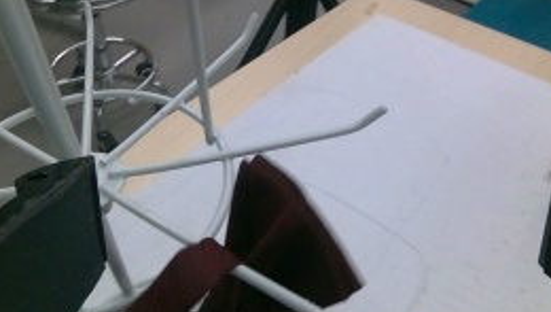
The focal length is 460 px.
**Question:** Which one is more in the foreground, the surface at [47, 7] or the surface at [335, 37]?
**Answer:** the surface at [335, 37]

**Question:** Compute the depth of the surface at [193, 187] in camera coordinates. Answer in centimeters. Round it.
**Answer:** approximately 42 cm

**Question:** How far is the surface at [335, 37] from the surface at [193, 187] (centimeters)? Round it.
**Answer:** approximately 33 cm

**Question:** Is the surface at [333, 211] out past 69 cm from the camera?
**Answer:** no

